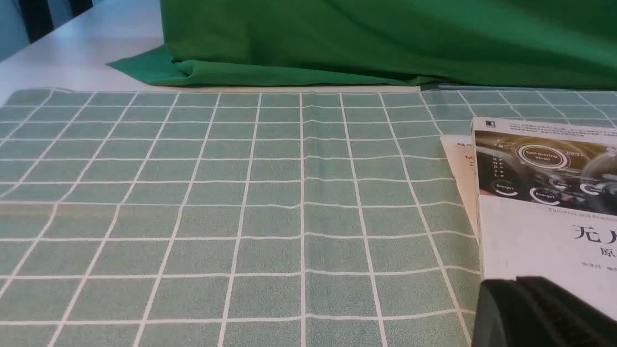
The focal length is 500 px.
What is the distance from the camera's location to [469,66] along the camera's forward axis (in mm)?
614

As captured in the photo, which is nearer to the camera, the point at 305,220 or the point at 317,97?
the point at 305,220

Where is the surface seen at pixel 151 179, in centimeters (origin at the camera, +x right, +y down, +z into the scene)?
(-13.6, 0.5, 44.0)

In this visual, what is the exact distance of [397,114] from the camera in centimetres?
55.8

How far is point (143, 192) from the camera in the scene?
0.422 metres

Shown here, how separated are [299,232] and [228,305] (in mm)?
86

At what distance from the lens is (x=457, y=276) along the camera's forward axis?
0.337 metres

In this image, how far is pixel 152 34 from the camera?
77.5 cm

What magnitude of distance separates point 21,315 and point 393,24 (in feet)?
1.547

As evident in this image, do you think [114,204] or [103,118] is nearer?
[114,204]

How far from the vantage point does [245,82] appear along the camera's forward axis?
0.616 m

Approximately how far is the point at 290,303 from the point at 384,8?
0.390 meters

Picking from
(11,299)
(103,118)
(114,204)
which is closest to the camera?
(11,299)

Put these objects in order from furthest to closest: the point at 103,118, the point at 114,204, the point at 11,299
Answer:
1. the point at 103,118
2. the point at 114,204
3. the point at 11,299

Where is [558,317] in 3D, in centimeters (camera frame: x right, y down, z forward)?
(4.7, 2.7, 9.1)

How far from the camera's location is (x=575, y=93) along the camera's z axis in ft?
2.013

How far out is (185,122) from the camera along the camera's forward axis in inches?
21.02

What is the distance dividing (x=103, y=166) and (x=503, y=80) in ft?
1.538

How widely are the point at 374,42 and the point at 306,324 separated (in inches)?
15.88

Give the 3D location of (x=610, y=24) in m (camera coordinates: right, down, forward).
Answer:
(0.353, -0.174, 0.582)

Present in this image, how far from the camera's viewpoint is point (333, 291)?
326 millimetres

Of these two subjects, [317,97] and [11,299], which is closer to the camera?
[11,299]

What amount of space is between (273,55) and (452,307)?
409 mm
